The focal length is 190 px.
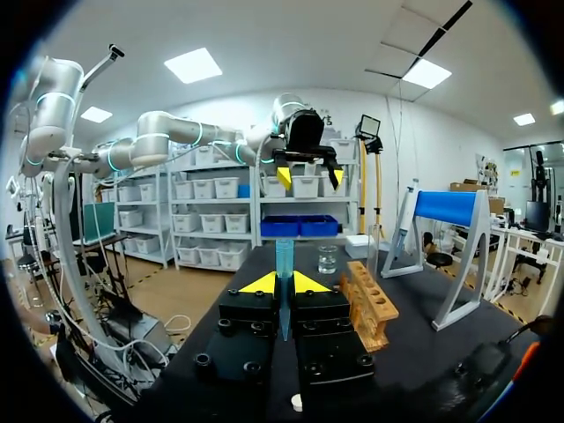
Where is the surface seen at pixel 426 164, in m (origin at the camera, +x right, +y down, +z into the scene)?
(2.327, -0.700, 2.388)

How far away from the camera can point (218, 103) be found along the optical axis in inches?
98.48

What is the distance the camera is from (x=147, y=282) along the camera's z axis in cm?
167.4

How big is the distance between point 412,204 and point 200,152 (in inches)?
89.65

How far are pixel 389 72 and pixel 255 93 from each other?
1992 mm

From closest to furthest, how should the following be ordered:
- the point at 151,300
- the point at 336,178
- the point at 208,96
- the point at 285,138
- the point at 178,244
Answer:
1. the point at 336,178
2. the point at 285,138
3. the point at 151,300
4. the point at 178,244
5. the point at 208,96

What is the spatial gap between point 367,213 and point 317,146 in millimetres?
2351

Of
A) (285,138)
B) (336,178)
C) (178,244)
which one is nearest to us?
(336,178)

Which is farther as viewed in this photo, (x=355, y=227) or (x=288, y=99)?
(x=355, y=227)

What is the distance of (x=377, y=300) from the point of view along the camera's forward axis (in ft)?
0.86

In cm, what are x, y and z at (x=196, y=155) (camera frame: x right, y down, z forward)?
(-112.9, -64.2, 208.9)

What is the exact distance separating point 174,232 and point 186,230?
0.639ft

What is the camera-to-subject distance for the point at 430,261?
1.38m

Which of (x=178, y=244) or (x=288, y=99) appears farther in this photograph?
(x=178, y=244)

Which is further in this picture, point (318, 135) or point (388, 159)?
point (388, 159)

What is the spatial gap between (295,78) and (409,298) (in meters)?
2.71

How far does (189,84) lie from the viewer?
1.99m

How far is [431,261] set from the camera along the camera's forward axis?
1368 millimetres

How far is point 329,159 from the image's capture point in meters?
0.37

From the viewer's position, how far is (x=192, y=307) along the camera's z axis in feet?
4.55

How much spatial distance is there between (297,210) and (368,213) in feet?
3.35

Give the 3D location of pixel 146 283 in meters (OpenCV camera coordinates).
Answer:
(-1.685, 0.930, 1.642)

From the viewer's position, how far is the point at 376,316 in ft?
0.72
